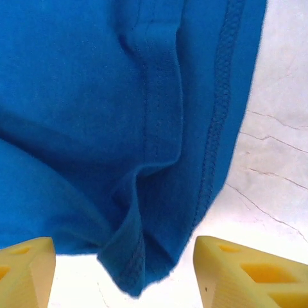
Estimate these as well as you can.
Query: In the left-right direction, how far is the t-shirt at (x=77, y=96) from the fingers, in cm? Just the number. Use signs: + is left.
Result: 2.0
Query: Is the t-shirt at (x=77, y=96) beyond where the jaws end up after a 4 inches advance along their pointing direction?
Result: No.
